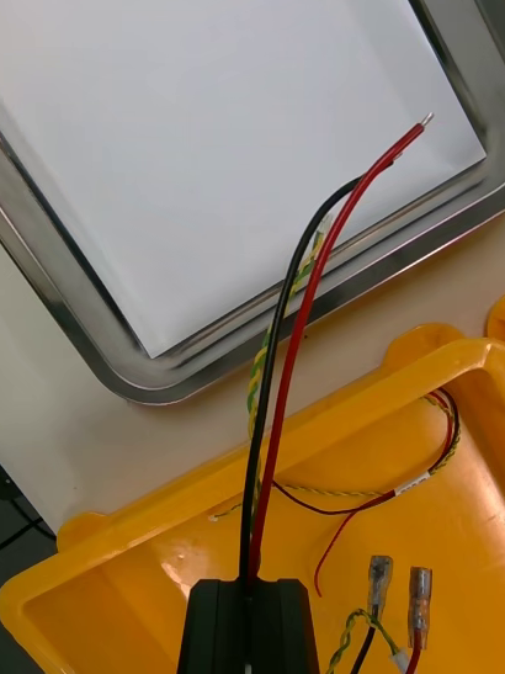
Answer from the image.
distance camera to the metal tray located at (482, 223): 23.3 cm.
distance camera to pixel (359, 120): 25.4 cm.
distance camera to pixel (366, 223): 26.5 cm.
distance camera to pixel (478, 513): 30.1 cm.
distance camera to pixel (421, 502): 30.1 cm.
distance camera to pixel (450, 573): 31.2 cm.
